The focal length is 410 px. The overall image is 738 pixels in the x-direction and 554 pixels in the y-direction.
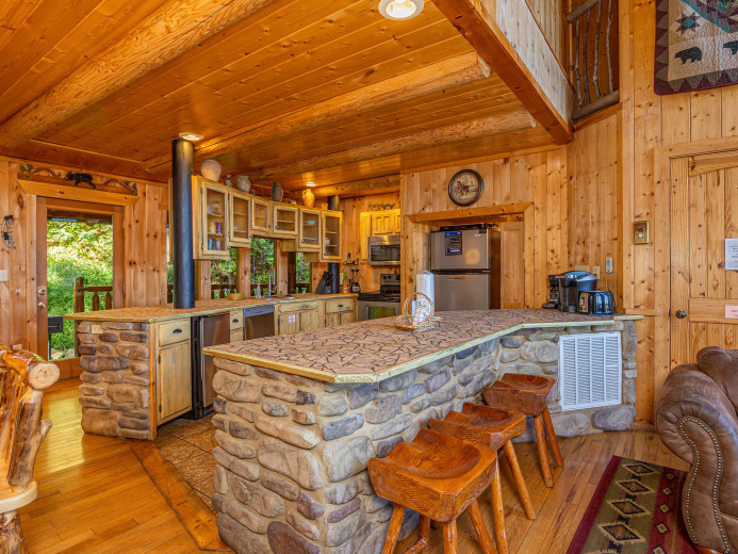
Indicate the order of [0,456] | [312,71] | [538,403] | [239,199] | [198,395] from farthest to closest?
[239,199]
[198,395]
[312,71]
[538,403]
[0,456]

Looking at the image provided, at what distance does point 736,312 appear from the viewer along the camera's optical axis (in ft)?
9.60

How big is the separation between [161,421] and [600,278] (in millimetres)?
3681

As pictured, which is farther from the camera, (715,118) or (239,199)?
(239,199)

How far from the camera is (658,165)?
3.12m

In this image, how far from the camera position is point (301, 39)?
7.32ft

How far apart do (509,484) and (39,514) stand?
8.18 feet

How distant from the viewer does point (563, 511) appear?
6.85 feet

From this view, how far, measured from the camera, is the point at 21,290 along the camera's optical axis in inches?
156

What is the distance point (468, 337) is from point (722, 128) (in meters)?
2.46

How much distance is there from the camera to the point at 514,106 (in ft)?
10.4

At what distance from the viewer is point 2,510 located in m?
1.18

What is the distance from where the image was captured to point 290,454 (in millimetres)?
1566

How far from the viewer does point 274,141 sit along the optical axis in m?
3.83

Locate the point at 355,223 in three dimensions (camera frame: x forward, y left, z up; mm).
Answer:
(6656, 233, 870)

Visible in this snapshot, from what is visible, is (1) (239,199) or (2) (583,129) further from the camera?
(1) (239,199)

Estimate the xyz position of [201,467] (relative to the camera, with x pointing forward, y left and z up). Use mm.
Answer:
(2536, 1049, -1189)

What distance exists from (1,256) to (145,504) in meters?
3.20

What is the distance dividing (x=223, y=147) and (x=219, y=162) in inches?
33.2

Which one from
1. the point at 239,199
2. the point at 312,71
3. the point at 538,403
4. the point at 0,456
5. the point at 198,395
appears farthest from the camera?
the point at 239,199

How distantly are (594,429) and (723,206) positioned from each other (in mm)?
1824

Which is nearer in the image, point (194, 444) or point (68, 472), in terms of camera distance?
point (68, 472)

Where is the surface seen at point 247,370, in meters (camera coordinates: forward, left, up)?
(1.76, 0.53, -0.40)
